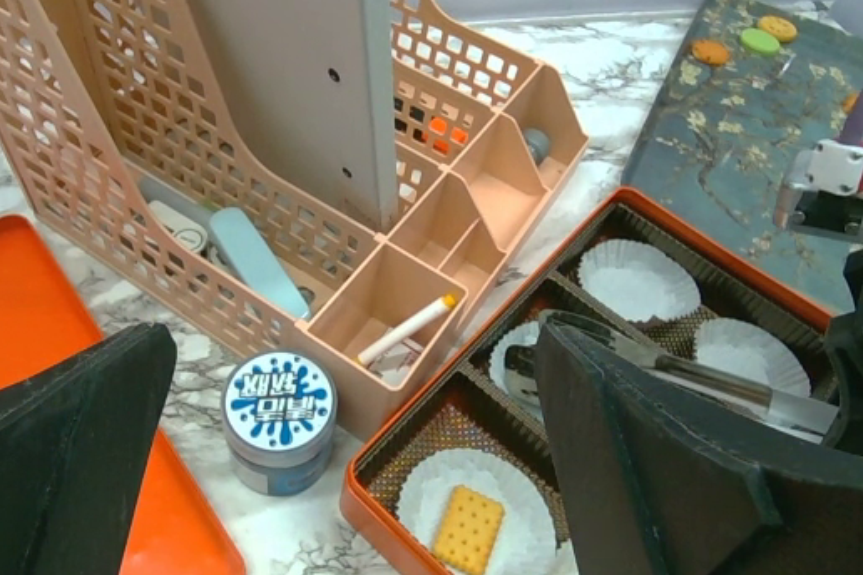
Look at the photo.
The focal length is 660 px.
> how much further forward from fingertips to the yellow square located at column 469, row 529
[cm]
4.4 cm
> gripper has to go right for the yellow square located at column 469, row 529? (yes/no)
yes
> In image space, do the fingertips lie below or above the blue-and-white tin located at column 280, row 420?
above
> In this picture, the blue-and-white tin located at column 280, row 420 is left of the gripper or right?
left
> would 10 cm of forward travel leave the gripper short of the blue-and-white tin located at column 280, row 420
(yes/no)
no
